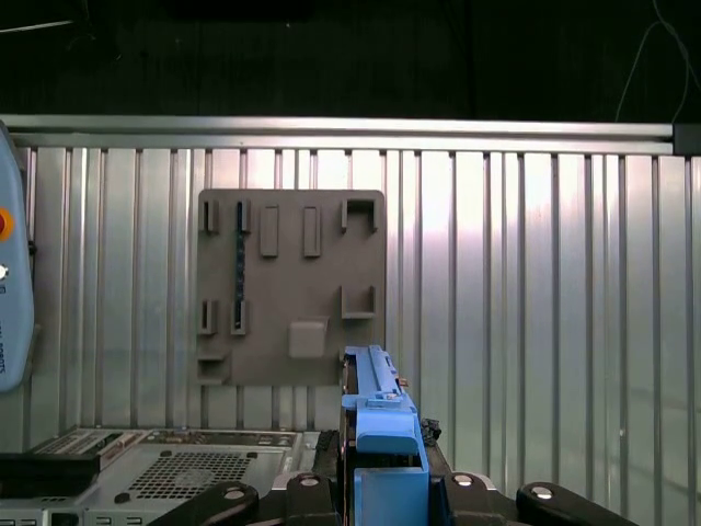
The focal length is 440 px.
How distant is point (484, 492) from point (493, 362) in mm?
409

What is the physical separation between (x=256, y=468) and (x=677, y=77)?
1.644 m

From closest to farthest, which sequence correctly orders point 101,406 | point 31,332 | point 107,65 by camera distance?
point 31,332, point 101,406, point 107,65

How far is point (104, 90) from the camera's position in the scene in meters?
1.283

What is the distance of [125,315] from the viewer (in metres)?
0.481

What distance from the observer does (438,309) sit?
48.9 cm

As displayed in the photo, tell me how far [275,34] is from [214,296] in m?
1.108

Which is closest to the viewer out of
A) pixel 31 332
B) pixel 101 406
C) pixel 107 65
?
pixel 31 332

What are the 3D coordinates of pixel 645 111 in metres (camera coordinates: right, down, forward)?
(0.916, -0.488, 1.325)

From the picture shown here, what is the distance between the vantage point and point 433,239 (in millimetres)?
492

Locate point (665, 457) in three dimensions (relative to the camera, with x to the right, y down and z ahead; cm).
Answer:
(36.2, 21.5, 49.1)

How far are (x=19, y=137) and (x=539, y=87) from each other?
1.323 m

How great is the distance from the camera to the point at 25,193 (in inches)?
18.98

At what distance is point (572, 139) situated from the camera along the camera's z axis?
49.6 cm

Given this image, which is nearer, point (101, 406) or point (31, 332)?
point (31, 332)

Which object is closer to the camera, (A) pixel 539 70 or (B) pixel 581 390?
(B) pixel 581 390

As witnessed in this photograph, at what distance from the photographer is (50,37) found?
4.197 feet

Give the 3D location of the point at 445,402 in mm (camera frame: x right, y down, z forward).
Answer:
(108, 150, 487)

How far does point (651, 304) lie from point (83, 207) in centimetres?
65.5

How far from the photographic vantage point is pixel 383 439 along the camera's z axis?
0.119m

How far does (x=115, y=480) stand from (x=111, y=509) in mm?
45

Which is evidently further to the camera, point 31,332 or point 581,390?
point 581,390

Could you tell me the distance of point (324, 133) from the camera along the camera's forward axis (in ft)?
1.614
